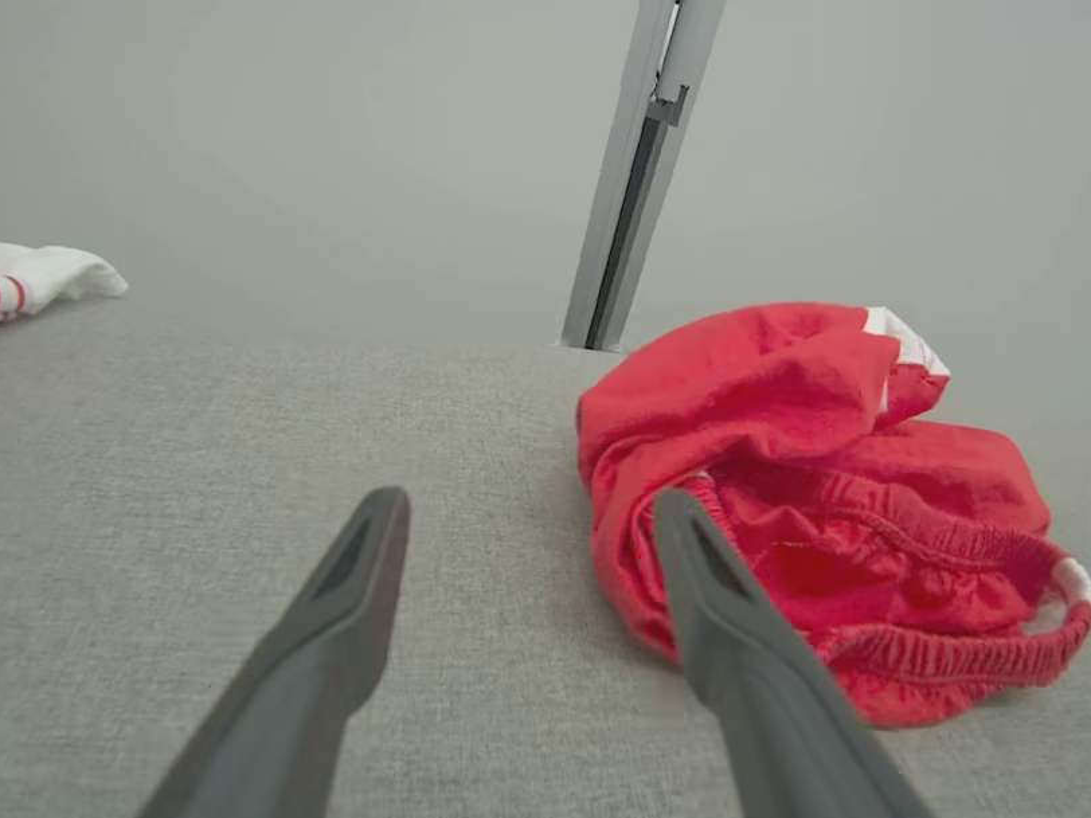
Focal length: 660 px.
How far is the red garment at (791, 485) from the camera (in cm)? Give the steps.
Physical size ~ 15.2 cm
Edge pixels: (700, 320), (924, 723)
Apparent size = sqrt((924 - 700)**2 + (723 - 320)**2) = 461 px
Depth = focal length * physical size / apparent size = 660 * 15.2 / 461 = 21.8 cm
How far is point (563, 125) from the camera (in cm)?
59.4
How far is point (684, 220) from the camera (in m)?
0.665
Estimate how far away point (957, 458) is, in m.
0.254
